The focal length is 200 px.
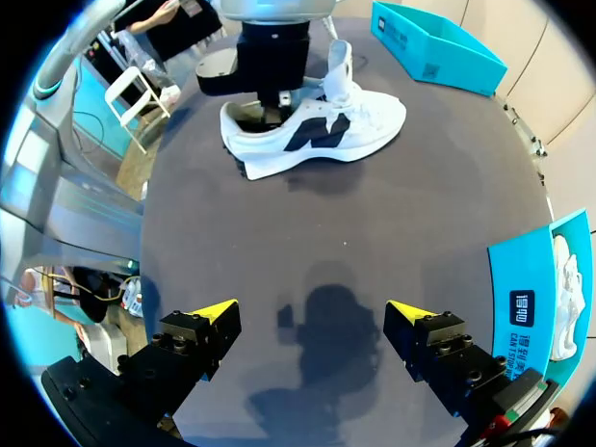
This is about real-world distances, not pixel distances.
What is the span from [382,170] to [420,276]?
16.9cm

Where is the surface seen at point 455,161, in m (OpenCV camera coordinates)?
(0.283, -0.117, 0.273)

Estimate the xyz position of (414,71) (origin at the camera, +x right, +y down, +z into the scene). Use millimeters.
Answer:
(269, -371, 324)

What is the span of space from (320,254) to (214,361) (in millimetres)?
209

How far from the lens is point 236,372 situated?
9.45 inches

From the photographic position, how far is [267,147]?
0.26 metres

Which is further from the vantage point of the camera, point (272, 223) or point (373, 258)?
point (272, 223)

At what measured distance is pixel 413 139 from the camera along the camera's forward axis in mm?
296

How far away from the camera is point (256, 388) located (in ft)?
0.75

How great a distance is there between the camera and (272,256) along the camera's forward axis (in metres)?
0.28

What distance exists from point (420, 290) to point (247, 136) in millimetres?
318

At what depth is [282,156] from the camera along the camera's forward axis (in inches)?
11.17

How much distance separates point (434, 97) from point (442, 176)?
22.7cm

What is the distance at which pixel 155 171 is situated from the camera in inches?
14.72

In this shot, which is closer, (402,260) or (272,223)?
(402,260)

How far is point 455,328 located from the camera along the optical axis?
55mm

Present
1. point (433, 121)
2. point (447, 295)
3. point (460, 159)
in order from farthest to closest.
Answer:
point (433, 121)
point (460, 159)
point (447, 295)

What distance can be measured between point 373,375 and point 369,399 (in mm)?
46

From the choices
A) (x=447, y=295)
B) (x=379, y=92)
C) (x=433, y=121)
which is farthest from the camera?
(x=379, y=92)

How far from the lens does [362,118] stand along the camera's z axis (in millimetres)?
248

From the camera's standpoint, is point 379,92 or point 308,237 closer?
point 308,237

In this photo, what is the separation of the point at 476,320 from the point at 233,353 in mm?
386

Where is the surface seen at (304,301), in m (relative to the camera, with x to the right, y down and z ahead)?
(0.008, 0.103, 0.257)
